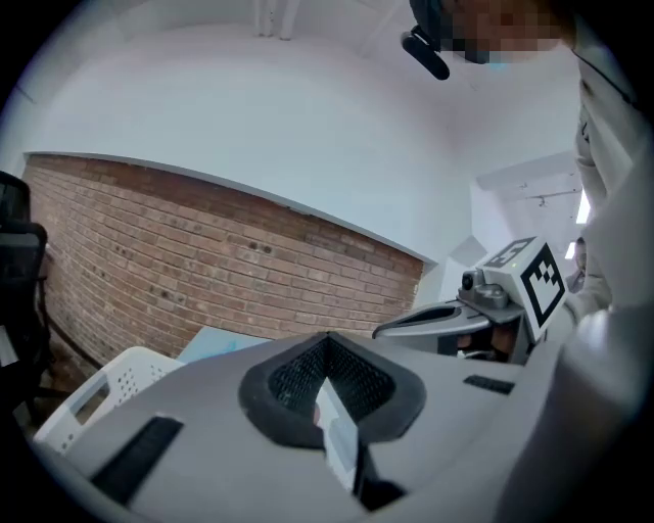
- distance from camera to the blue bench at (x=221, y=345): 51.0cm
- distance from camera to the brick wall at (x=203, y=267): 60.9cm
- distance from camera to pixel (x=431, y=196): 91.5cm
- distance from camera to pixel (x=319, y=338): 9.7cm
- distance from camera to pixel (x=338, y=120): 67.3cm
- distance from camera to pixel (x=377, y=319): 93.2cm
